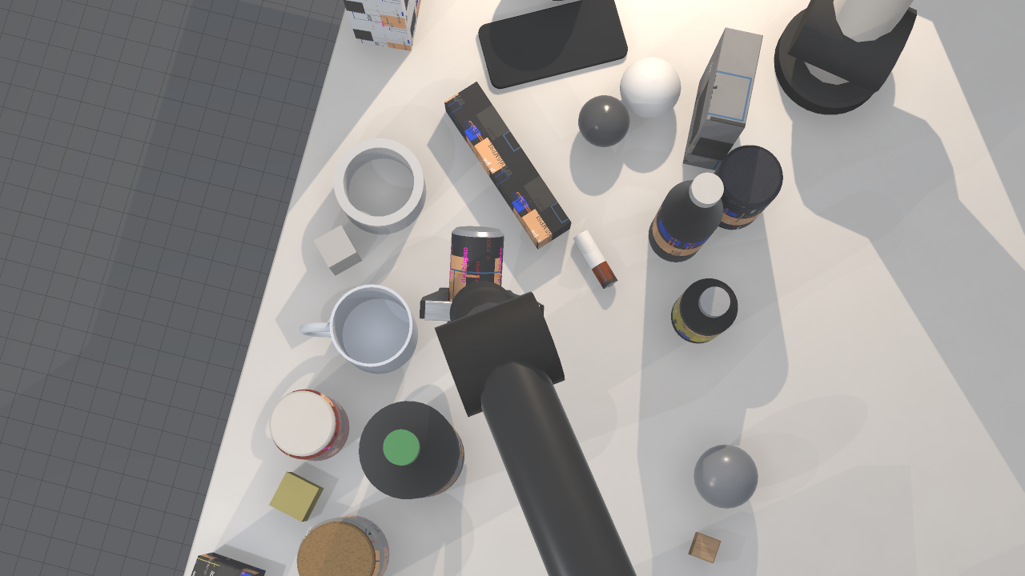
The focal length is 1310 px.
Operator: Give me the range from the camera to the spot at pixel x=169, y=265. [m]
Robot: 2.25 metres or so.
Operator: The ball at x=604, y=121 or the spot at pixel x=198, y=6: which one is nearer the camera?
Robot: The ball at x=604, y=121 is nearer the lens.
Operator: Let me know the depth of the spot at pixel x=245, y=334. [m]
Robot: Roughly 2.23 metres.
Operator: Say the depth of the phone at x=552, y=42. [m]
Robot: Somewhere near 1.47 metres.
Operator: Hey, which is nearer the camera, the spot at pixel x=522, y=462 or the spot at pixel x=385, y=217?
Robot: The spot at pixel x=522, y=462 is closest.
Operator: What is the true 3D distance from the can at x=748, y=184 to the block at x=704, y=547 in m?
Robot: My estimate is 0.38 metres.
Operator: Report the point-to-point distance between the phone at x=552, y=42 and the spot at pixel x=245, y=334. [m]
Robot: 0.98 metres or so.
